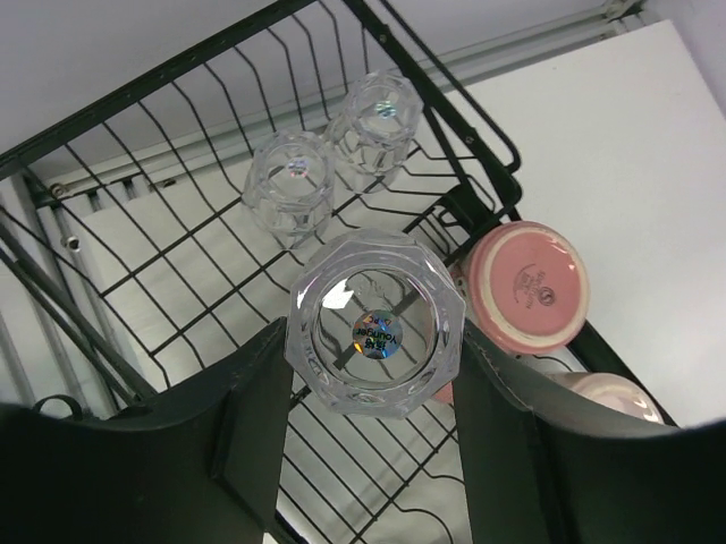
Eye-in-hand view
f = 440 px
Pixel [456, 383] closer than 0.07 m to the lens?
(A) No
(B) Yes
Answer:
A
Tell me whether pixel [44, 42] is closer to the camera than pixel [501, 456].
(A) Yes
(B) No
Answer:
B
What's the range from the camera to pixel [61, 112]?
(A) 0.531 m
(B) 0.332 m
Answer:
B
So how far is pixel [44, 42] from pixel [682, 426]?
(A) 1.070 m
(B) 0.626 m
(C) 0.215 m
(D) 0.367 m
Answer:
B
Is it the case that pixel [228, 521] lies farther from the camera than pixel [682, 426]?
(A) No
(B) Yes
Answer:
A
